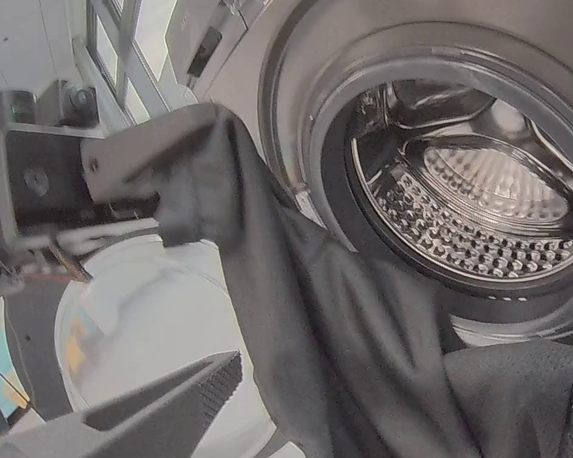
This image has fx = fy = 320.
checking depth order, point x=476, y=155 or point x=534, y=35 nearer the camera? Tell me briefly. Answer: Going with point x=534, y=35.
Roughly how much farther back than point x=221, y=147 is point x=474, y=64 (inches)? Answer in a sentence. Answer: That's about 1.3 in.
Which is the more faraway one, point x=391, y=73 or point x=300, y=197? Answer in a sentence. Answer: Point x=300, y=197 is further.
Range to point x=110, y=25 (inches)? Answer in a sentence. Answer: Its depth is about 92.5 in.
